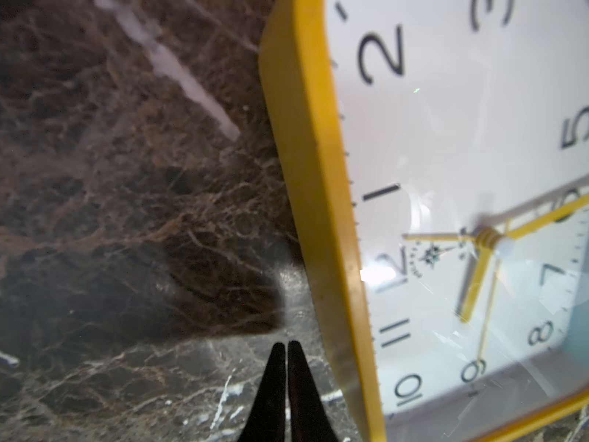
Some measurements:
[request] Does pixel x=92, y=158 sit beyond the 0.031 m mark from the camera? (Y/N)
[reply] Y.
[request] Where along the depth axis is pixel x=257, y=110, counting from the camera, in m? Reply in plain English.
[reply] From where the picture was taken, pixel x=257, y=110 is about 0.08 m away.
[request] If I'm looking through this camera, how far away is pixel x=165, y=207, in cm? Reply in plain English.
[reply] In this image, the depth of pixel x=165, y=207 is roughly 8 cm.
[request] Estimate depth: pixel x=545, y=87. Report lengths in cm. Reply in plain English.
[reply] The camera sees pixel x=545, y=87 at a depth of 7 cm.
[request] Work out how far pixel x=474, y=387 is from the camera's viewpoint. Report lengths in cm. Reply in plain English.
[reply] Seen from the camera, pixel x=474, y=387 lies at a depth of 10 cm.
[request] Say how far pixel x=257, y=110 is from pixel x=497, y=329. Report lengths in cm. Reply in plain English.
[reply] The direct distance between pixel x=257, y=110 and pixel x=497, y=329 works out to 12 cm.
